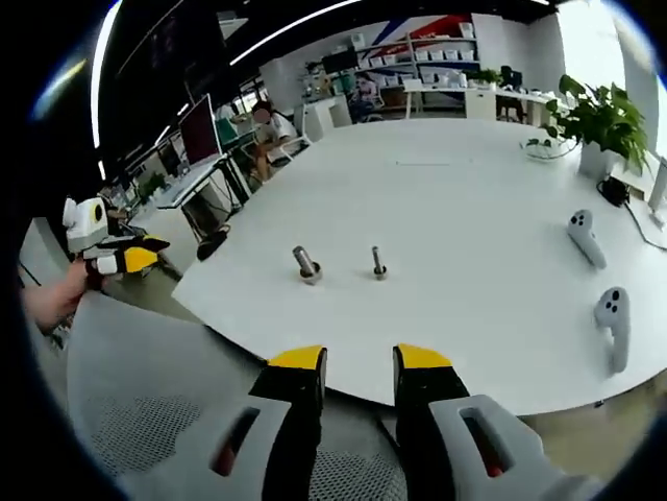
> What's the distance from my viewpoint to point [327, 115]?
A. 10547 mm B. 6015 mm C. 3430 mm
C. 3430 mm
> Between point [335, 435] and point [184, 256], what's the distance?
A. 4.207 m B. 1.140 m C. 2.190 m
C. 2.190 m
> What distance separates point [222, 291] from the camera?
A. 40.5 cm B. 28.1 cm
A. 40.5 cm
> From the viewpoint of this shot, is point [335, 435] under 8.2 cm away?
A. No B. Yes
A. No
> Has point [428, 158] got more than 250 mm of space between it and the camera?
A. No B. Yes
B. Yes
